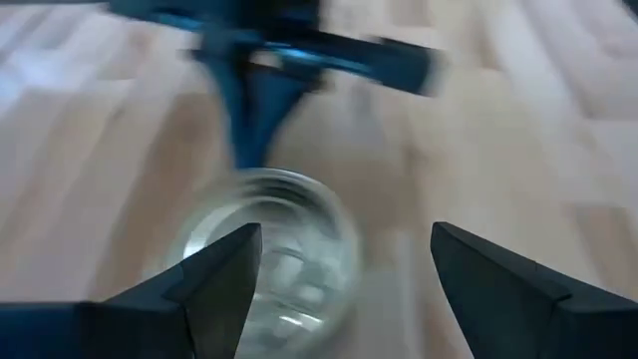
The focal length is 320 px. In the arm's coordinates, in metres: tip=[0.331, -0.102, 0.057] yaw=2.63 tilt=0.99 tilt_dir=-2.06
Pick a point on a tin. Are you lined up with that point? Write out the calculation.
Tin: pixel (269, 260)
Going straight down, the gripper lands at: (347, 298)
Offset right in the picture ≈ -0.041 m
Offset up in the picture ≈ 0.020 m
Picture right, in the arm's axes = (cos(yaw), sin(yaw)) = (cos(2.63), sin(2.63)) = (-0.872, 0.490)
Picture up, in the arm's axes = (-sin(yaw), cos(yaw)) = (-0.490, -0.872)
Move = offset right · picture right + offset up · picture up = -0.041 · (-0.872, 0.490) + 0.020 · (-0.490, -0.872) = (0.026, -0.038) m
Target = tip + move = (0.331, -0.102) + (0.026, -0.038) = (0.357, -0.140) m
Length of the move = √(0.026² + (-0.038)²) = 0.046 m
Lined up (within 0.02 m)? 0.046 ≥ 0.02, so no
